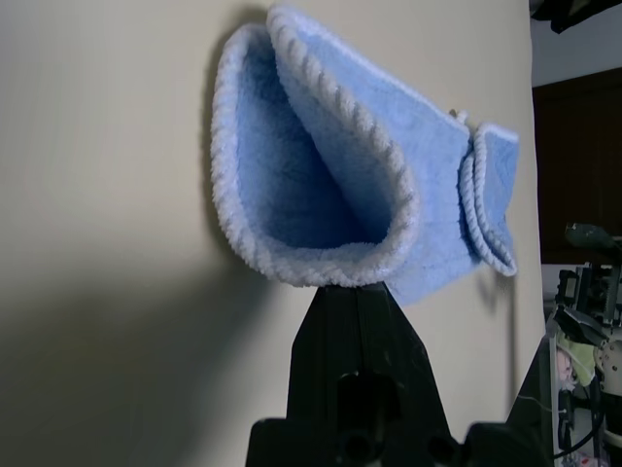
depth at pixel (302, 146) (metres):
0.127
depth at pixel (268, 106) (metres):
0.118
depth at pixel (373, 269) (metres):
0.099
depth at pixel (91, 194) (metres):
0.093
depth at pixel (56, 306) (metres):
0.087
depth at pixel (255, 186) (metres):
0.114
